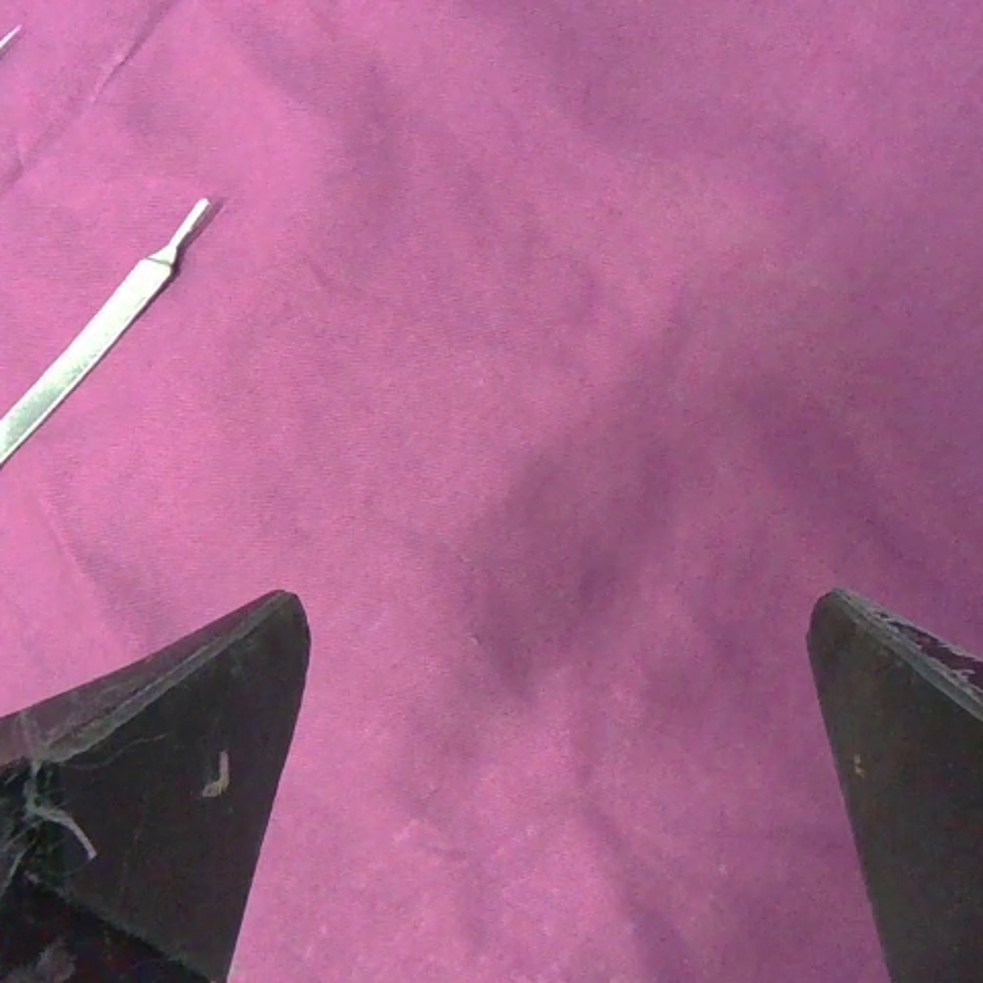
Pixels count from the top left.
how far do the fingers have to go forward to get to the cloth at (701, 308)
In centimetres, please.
9.8 centimetres

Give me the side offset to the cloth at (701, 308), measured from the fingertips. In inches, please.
right by 1.4 inches

